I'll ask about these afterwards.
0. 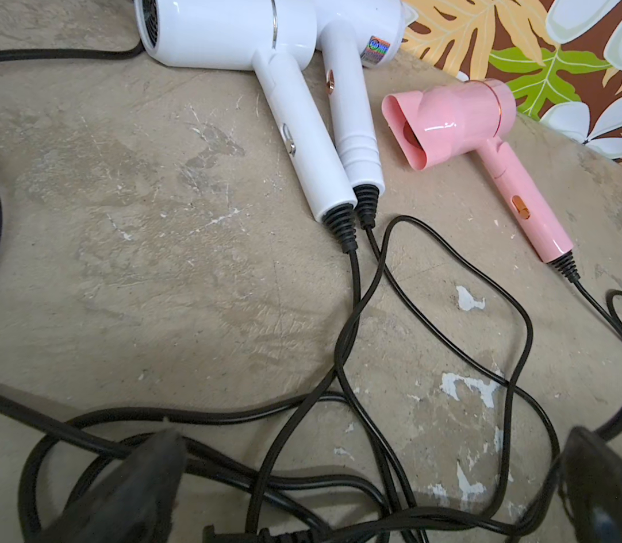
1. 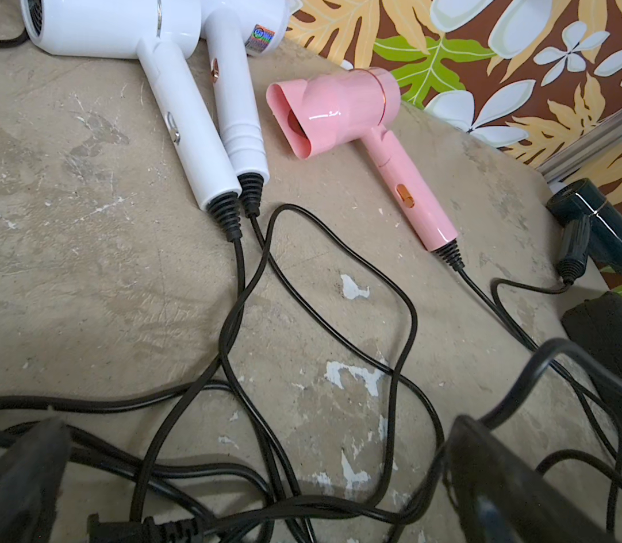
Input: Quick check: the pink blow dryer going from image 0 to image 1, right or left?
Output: left
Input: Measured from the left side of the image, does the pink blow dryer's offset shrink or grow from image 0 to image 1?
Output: shrink
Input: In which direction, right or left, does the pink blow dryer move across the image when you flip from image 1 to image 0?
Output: right
